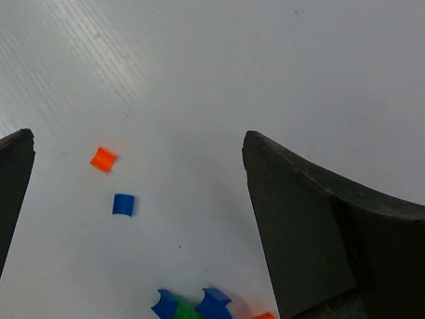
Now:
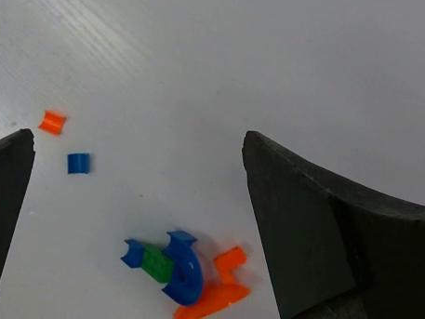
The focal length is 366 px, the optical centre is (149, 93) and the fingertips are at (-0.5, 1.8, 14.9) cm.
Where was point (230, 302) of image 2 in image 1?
out of view
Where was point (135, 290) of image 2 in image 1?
out of view
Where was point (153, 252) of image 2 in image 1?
[187, 307]
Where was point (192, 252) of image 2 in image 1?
[226, 313]
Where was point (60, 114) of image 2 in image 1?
[112, 153]
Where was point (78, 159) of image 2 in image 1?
[124, 200]
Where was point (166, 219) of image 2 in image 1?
[202, 275]
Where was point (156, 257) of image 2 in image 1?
[190, 312]
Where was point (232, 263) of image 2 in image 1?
out of view
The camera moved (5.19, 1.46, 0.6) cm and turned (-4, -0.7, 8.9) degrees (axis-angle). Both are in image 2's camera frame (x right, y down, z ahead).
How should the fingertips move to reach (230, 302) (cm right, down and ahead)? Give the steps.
Same point in image 1: out of view, so can't triangulate
Depth by eye ≈ 27.3 cm
Right of the camera ≈ 6.1 cm
Down from the camera ≈ 15.8 cm
Offset = (right, down, depth) - fingertips = (6.1, 15.8, 27.3) - (-0.5, 1.8, 14.9) = (6.6, 14.0, 12.4) cm
If I closed now, would that point be between the fingertips? no
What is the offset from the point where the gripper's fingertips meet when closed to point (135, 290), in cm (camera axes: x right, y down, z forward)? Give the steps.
Same point in image 1: out of view, so can't triangulate
Depth by eye ≈ 28.8 cm
Right of the camera = (x - centre x) × depth / focal length = (135 - 149) × 28.8 / 366 = -1.1 cm
Down from the camera = (y - centre y) × depth / focal length = (290 - 93) × 28.8 / 366 = 15.5 cm
Offset = (right, down, depth) - fingertips = (-1.1, 15.5, 28.8) - (-0.5, 1.8, 14.9) = (-0.6, 13.7, 13.9) cm
If I closed now, would that point be between the fingertips? no
